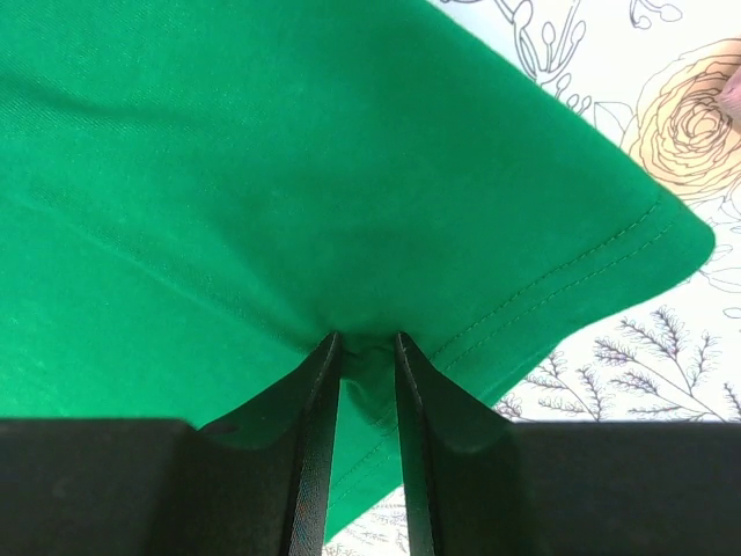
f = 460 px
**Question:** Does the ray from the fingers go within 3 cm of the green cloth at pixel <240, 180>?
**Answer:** No

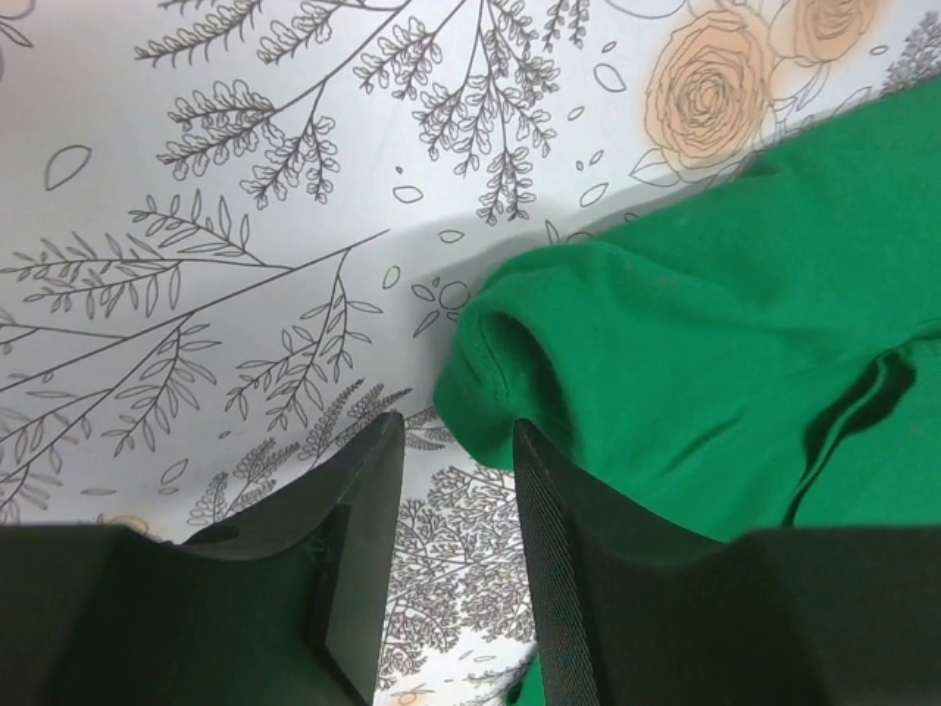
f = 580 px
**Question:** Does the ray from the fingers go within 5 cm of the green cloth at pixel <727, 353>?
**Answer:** No

